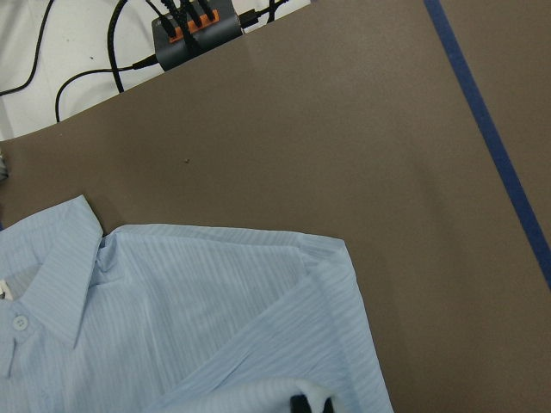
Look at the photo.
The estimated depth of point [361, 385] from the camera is 260 millimetres.
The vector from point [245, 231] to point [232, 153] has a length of 62 millimetres.
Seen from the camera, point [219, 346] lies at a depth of 297 millimetres.
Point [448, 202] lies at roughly 275 millimetres from the camera.
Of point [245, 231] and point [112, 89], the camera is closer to point [245, 231].
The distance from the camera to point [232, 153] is 313 millimetres.
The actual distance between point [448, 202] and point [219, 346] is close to 195 millimetres.
